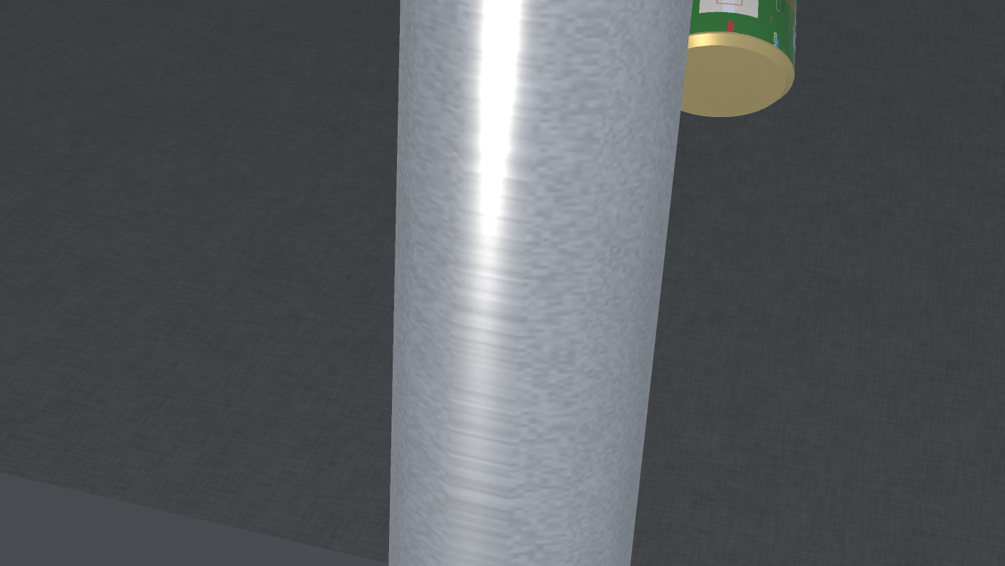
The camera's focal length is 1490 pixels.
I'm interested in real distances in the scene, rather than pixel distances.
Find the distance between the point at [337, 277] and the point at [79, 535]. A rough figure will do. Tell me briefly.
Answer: Just about 142 centimetres.
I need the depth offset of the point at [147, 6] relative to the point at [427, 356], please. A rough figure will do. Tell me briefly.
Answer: Close to 250 centimetres.
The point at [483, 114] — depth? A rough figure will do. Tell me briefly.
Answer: Approximately 23 centimetres.
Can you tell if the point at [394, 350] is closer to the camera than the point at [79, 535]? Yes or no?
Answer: Yes.
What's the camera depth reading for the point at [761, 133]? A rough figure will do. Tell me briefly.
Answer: Estimated at 242 centimetres.
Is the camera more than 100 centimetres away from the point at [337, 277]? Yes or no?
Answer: Yes.
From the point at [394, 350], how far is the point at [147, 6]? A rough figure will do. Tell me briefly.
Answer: Just about 262 centimetres.
